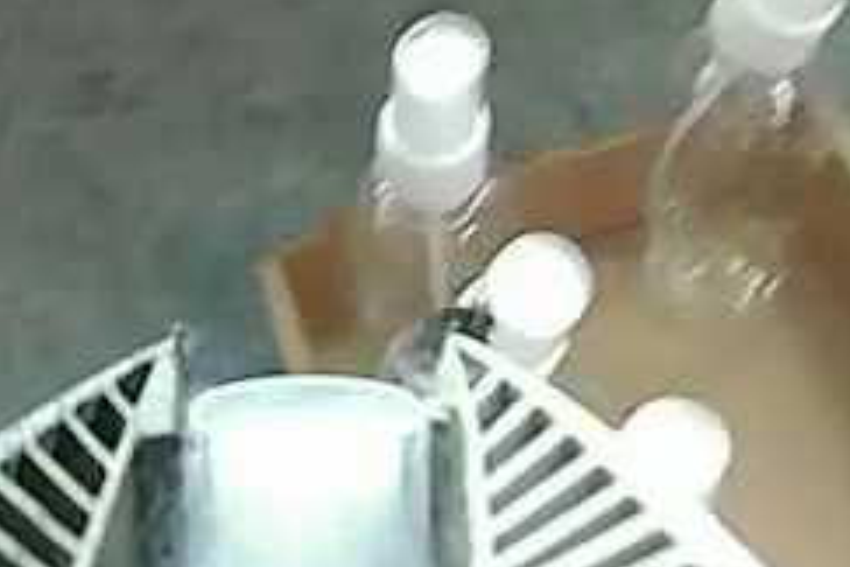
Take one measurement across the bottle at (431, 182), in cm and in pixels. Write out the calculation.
True size ≈ 2.8 cm
Edge pixels: (365, 182), (494, 182)
Size in pixels = 494 - 365 = 129 px
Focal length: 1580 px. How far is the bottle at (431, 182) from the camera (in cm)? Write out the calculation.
Distance = focal length × true size / size in pixels = 1580 × 2.8 / 129 = 34.3 cm
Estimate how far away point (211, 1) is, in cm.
51.3
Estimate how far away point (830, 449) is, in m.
0.40
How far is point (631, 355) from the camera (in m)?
0.42
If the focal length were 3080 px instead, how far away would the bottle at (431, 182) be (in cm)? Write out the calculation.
Distance = focal length × true size / size in pixels = 3080 × 2.8 / 129 = 66.9 cm
